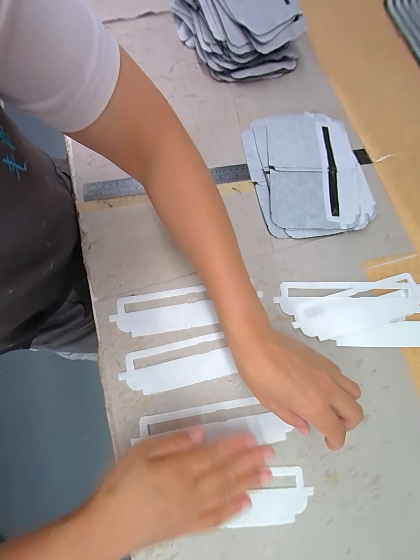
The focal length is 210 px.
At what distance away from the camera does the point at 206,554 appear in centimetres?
22.3

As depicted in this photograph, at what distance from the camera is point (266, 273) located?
0.294 meters

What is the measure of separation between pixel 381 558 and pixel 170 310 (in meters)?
0.351

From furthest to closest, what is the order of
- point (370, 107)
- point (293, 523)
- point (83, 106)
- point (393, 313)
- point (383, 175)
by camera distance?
point (370, 107), point (383, 175), point (393, 313), point (293, 523), point (83, 106)

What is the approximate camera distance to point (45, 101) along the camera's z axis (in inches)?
5.93

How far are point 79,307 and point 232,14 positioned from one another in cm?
52.5

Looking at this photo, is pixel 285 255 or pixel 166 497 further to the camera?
pixel 285 255

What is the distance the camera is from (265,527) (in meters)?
0.231

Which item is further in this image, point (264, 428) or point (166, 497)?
point (264, 428)

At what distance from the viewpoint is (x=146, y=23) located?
0.405 metres

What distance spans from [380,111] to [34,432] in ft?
5.715

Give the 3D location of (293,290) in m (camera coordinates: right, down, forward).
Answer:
(0.112, 0.014, 0.286)

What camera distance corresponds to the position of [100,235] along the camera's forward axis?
29.6 centimetres

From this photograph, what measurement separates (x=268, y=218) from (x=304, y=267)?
0.281 ft

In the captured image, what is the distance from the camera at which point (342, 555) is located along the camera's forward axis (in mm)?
227

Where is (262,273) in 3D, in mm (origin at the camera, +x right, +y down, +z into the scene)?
(72, -9, 294)

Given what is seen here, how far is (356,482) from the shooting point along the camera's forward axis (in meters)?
0.243

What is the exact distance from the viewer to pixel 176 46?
0.390m

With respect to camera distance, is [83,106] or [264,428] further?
[264,428]

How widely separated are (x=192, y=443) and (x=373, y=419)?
0.725 feet

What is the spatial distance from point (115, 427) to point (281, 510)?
0.205 m

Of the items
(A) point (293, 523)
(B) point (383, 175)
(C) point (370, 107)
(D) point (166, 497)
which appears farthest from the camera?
(C) point (370, 107)

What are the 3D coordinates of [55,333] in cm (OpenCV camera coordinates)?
(-27.1, 9.5, 37.4)
